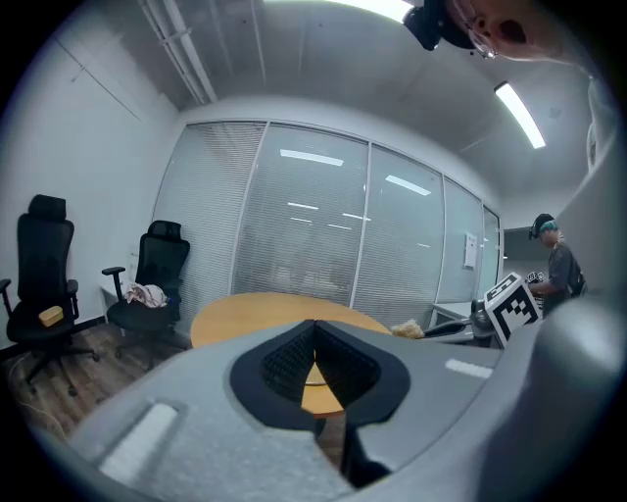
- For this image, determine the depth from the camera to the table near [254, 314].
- Approx. 0.70 m.
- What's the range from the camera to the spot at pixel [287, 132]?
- Approx. 1.32 m.
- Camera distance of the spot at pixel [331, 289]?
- Approx. 1.32 m.
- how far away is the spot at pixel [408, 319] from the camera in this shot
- Approx. 1.38 m.
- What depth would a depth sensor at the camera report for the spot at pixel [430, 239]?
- Approx. 1.44 m.
